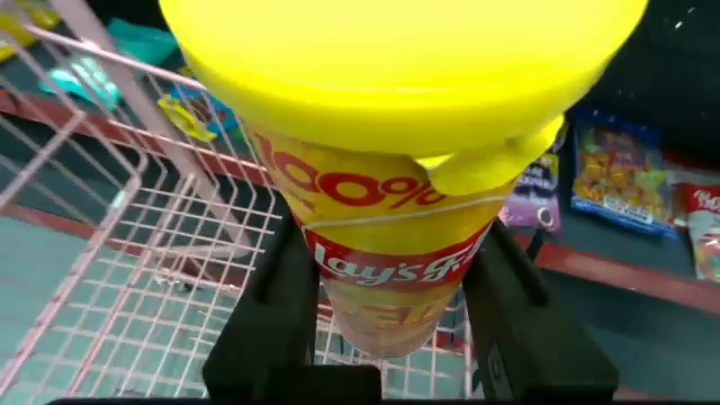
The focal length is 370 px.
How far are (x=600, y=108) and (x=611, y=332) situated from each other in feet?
1.909

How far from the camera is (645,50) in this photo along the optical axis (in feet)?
1.911

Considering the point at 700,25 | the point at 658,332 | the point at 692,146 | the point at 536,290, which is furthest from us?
the point at 658,332

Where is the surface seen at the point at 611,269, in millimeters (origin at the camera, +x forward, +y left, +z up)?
(550, -379, -90)

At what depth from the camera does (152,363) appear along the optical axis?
841 mm

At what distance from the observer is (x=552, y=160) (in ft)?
2.010

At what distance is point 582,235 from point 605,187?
9.2 cm

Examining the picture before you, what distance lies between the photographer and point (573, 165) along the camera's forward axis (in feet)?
2.001

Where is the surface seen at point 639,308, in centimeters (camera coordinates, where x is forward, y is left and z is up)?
(95.2, -73.0, -25.9)

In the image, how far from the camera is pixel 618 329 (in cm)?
92.1

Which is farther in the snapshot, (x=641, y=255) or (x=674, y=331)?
(x=674, y=331)

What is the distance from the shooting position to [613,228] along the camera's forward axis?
56.7cm

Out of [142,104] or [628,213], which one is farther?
[628,213]

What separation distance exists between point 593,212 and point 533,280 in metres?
0.573

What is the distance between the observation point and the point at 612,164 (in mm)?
603

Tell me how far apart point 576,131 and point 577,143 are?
0.032m

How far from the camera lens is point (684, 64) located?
0.591m

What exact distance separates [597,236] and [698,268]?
15.1cm

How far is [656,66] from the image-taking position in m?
0.599

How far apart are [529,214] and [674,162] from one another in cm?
34.2

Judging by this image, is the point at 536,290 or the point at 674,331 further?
the point at 674,331

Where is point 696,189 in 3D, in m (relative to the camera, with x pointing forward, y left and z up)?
(0.589, -0.544, 0.033)

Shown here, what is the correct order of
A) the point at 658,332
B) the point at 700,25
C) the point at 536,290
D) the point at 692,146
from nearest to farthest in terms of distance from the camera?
the point at 536,290
the point at 700,25
the point at 692,146
the point at 658,332
